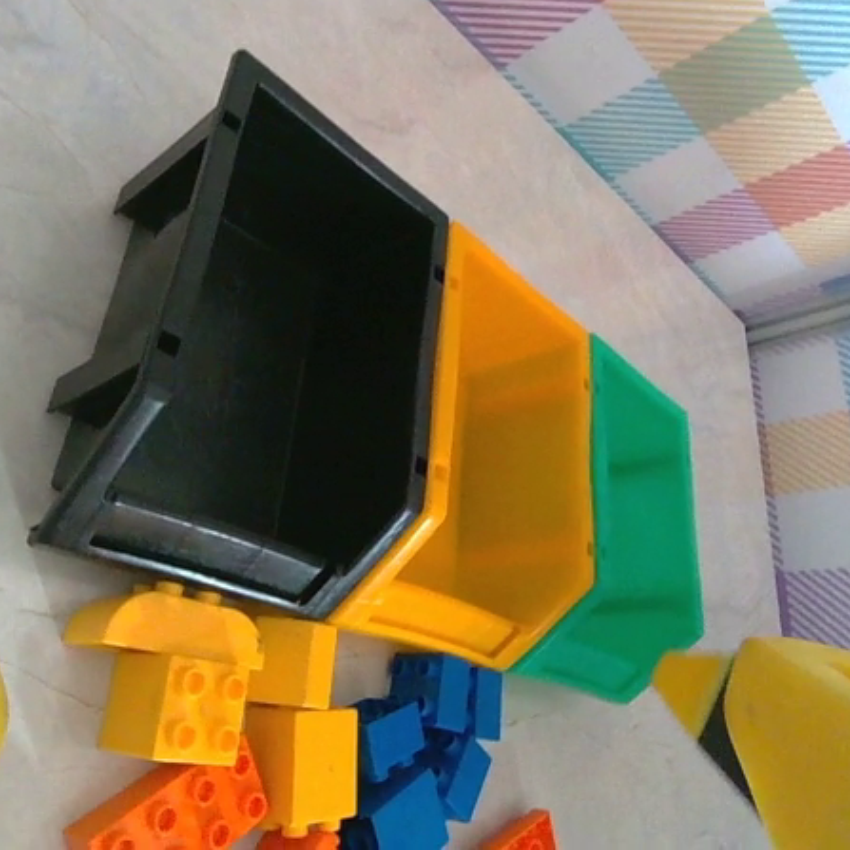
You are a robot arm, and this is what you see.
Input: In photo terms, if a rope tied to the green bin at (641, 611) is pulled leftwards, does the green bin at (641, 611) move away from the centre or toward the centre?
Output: Toward the centre.
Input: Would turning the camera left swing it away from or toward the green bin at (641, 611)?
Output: Away from.
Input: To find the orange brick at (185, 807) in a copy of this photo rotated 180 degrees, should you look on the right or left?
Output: Right.
